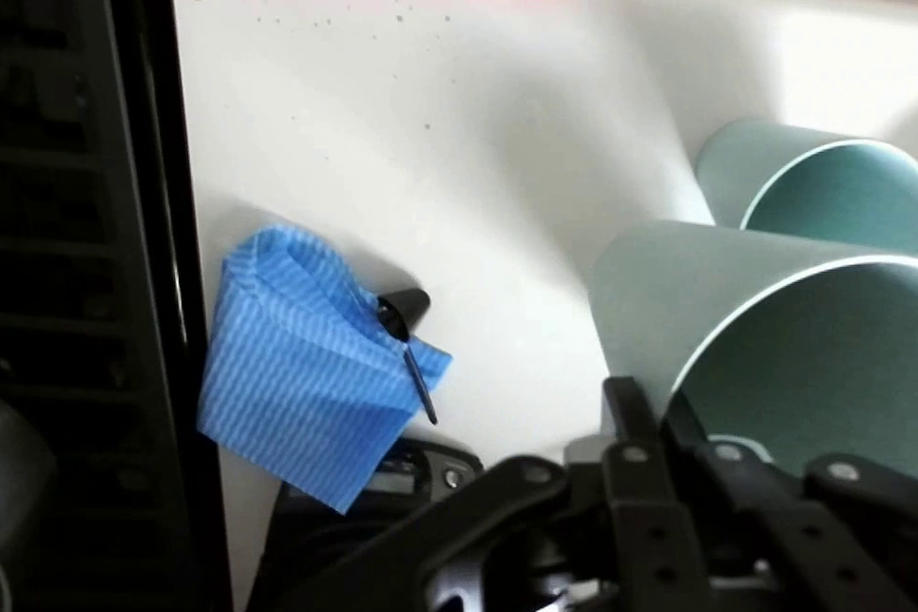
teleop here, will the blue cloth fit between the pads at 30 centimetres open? Yes
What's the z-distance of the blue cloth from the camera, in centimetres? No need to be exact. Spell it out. Forty-eight centimetres
